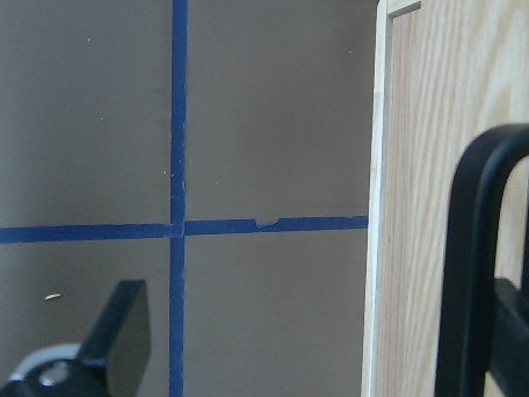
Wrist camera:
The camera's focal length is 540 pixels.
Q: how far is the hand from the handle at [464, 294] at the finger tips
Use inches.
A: 1.7 inches.
